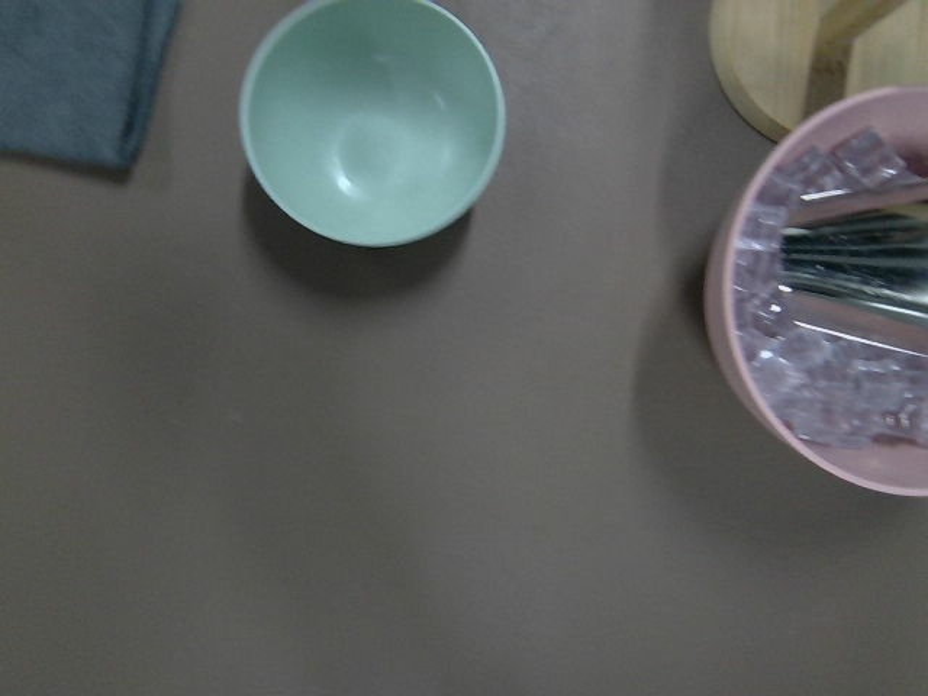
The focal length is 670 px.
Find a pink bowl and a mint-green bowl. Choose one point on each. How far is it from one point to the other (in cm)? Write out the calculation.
Pink bowl: pixel (721, 341), depth ≈ 32.9 cm
Mint-green bowl: pixel (371, 125), depth ≈ 39.2 cm
Offset across the image ≈ 22.0 cm
Depth offset = 39.2 − 32.9 = 6.3 cm
Total distance = √(offset across the image² + depth offset²) = √(22.0² + 6.3²) = 22.9 cm
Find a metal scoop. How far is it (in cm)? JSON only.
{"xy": [857, 257], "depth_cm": 33.8}
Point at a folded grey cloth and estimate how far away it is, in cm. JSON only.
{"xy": [73, 64], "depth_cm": 37.9}
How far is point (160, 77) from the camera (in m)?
0.390
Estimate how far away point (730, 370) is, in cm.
32.8
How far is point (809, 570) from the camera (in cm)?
41.2
